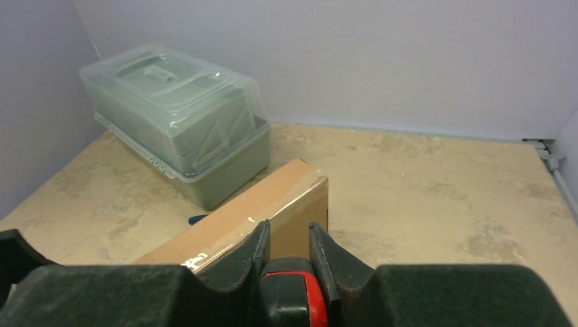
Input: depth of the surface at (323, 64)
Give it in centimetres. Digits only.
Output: 69.7
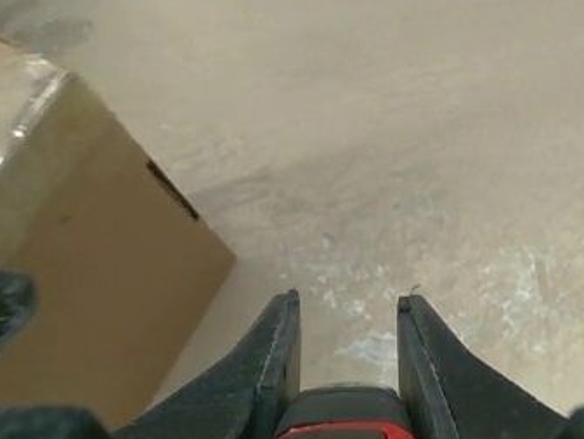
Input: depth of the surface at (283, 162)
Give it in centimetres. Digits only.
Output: 42.0
